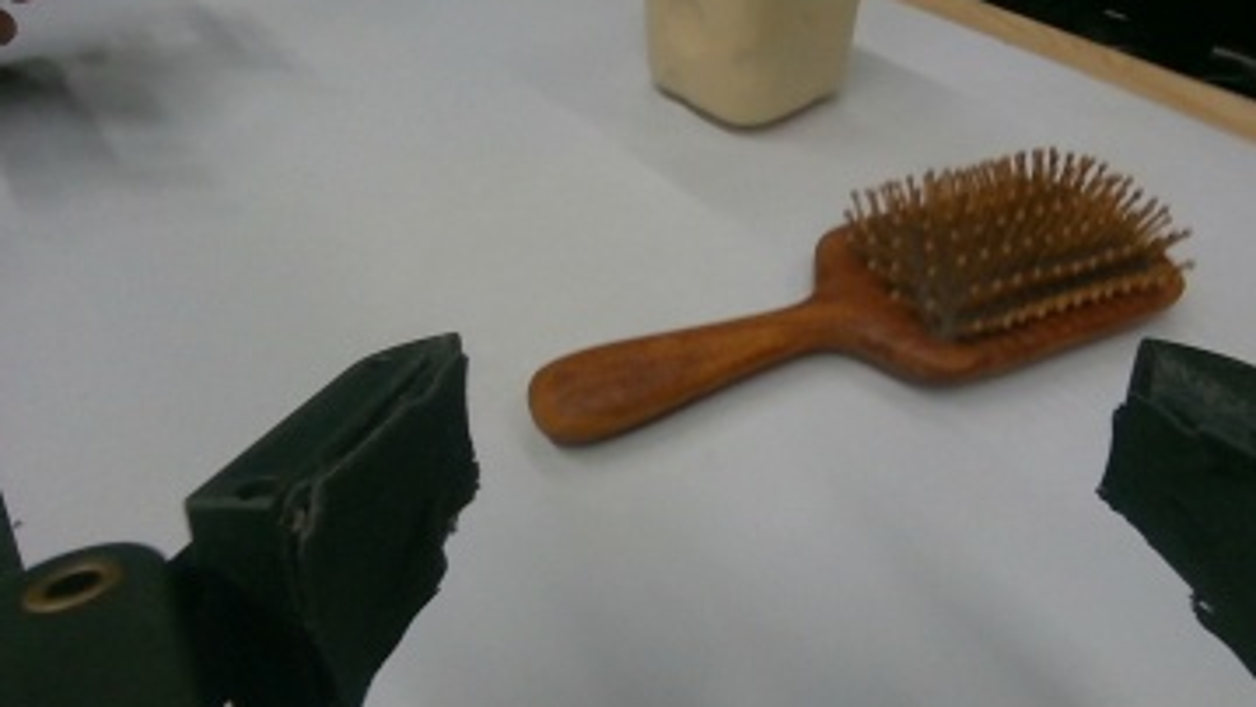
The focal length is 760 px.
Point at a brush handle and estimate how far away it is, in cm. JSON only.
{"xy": [617, 383], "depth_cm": 22.7}
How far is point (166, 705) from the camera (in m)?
0.048
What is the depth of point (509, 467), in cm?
22.5
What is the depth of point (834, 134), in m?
0.369
